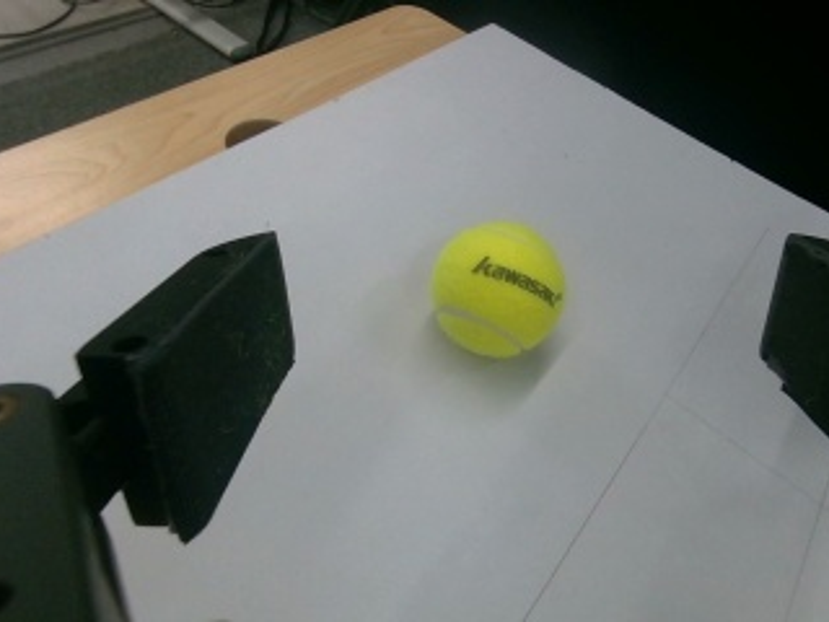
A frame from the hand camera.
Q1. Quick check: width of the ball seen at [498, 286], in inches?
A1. About 2.5 inches.

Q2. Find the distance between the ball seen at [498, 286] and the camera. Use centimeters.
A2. That's 25.1 centimeters.

